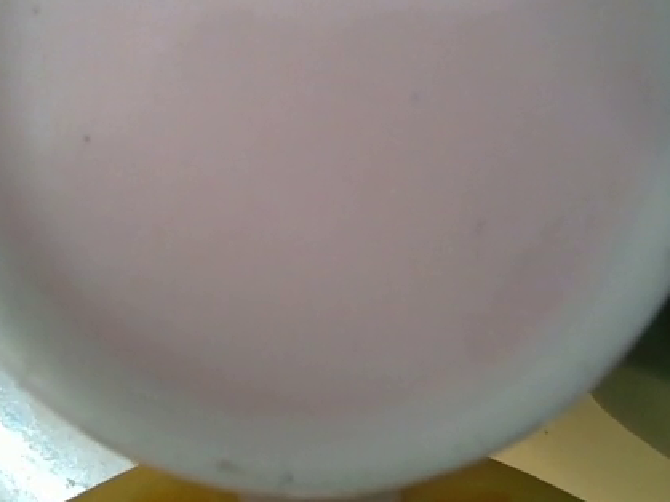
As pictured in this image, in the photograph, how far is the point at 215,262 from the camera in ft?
0.14

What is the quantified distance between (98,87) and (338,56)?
0.67 inches

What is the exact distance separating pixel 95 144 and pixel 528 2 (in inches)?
1.29

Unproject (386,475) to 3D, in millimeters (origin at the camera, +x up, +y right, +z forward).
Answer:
(-15, 3, 44)

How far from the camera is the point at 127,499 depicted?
0.230ft

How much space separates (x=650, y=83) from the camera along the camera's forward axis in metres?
0.05

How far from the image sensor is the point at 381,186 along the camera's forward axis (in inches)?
1.75

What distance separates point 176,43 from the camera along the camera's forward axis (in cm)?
4.3

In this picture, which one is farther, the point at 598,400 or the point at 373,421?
the point at 598,400

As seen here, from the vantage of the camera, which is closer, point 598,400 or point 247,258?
point 247,258

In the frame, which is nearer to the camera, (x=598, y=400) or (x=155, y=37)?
(x=155, y=37)

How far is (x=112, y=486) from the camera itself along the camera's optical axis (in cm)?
7.3

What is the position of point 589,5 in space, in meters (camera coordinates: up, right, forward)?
(0.018, 0.019, 0.046)

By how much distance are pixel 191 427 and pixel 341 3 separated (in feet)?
0.10

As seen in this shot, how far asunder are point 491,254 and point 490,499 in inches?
1.46

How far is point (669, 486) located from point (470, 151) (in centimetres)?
13.4

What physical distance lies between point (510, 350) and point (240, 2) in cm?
3.1

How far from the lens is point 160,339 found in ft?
0.14

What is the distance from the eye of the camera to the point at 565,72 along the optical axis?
4.6 cm

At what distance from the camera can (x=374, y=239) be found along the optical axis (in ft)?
0.15

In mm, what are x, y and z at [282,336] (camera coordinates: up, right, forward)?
(-6, -4, 44)
